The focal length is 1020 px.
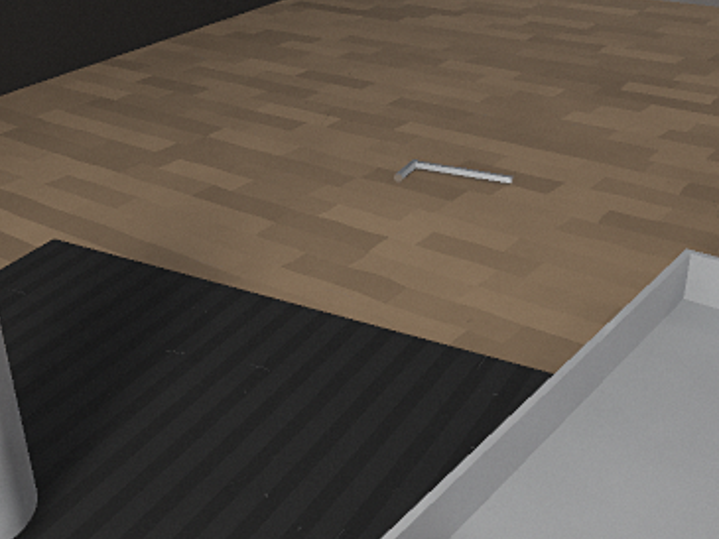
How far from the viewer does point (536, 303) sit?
1.896ft

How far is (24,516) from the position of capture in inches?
15.99

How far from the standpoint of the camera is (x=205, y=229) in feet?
2.199

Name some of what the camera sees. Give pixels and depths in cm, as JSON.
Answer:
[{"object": "hex key", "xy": [454, 174], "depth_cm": 73.5}]

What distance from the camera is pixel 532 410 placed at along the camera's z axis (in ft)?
1.438

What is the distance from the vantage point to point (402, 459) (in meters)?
0.454

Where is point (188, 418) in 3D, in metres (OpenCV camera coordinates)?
(-0.082, 0.071, 0.482)

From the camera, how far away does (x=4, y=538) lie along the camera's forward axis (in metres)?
0.397

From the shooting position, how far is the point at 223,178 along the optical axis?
0.746 meters

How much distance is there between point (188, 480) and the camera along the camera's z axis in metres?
0.441

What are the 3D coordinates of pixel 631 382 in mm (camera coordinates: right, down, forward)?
(130, 55, 500)
